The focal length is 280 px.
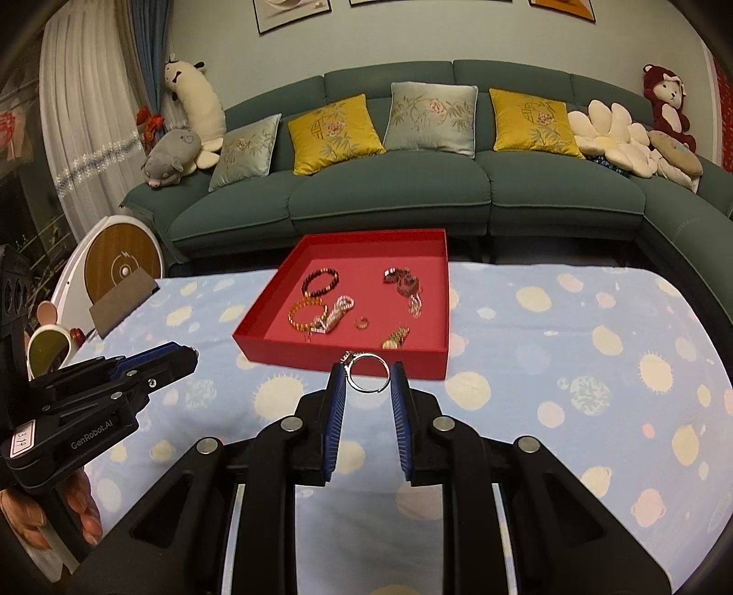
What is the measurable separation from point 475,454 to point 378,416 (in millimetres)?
205

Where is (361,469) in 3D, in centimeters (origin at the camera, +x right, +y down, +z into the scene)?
(-0.5, 14.9, 21.1)

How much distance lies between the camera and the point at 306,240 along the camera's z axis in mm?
478

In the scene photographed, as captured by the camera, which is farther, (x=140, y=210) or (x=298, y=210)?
(x=140, y=210)

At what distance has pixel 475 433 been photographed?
0.231 ft

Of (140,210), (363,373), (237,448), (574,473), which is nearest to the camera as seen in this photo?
(237,448)

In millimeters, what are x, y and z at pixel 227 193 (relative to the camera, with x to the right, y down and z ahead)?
(-648, -483, 1144)

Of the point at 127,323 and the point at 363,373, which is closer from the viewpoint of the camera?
the point at 363,373

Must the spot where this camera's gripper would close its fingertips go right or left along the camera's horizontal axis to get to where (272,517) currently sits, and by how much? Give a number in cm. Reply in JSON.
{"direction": "left", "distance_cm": 2.1}

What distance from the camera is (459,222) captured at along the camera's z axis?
0.894 metres

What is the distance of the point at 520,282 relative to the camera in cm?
36.4

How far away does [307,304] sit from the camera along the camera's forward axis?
405 mm

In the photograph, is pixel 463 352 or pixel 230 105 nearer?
pixel 463 352

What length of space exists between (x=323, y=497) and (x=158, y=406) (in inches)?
10.46

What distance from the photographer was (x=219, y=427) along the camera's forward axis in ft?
0.851

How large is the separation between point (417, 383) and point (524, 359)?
121 mm

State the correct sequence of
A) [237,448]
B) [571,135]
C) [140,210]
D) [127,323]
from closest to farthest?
1. [237,448]
2. [127,323]
3. [571,135]
4. [140,210]

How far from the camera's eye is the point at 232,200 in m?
1.069

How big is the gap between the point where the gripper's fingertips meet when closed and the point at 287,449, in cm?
6.6

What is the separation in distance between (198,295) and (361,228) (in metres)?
0.607

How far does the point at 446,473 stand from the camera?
0.061 meters

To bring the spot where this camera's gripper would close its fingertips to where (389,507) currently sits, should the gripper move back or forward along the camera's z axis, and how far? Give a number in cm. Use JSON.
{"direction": "forward", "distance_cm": 5.1}

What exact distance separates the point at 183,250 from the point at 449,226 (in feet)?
4.096

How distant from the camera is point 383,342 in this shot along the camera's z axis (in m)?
0.322

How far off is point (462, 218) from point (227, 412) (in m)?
0.853

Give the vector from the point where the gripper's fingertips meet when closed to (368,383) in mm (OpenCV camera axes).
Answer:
(1, 53, 153)

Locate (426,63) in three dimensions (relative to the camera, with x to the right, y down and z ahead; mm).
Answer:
(318, -1235, 1087)
